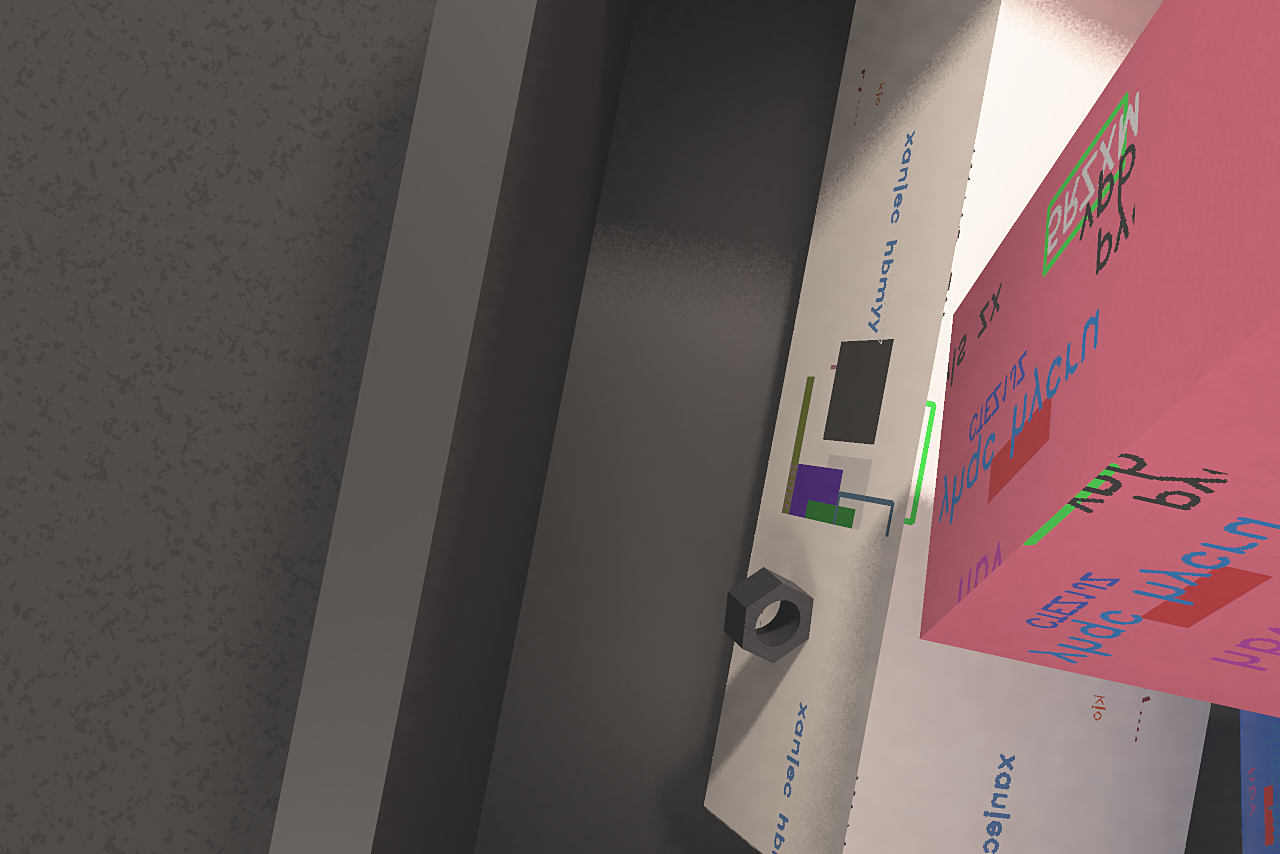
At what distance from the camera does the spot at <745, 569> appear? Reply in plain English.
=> The spot at <745, 569> sits about 36.6 cm away.
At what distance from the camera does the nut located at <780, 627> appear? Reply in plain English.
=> The nut located at <780, 627> sits about 30.5 cm away.
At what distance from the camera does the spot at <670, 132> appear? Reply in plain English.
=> The spot at <670, 132> sits about 36.9 cm away.
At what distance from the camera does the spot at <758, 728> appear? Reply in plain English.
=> The spot at <758, 728> sits about 31.8 cm away.
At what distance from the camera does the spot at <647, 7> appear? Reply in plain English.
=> The spot at <647, 7> sits about 37.1 cm away.
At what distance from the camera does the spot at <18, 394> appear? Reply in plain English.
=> The spot at <18, 394> sits about 37.4 cm away.
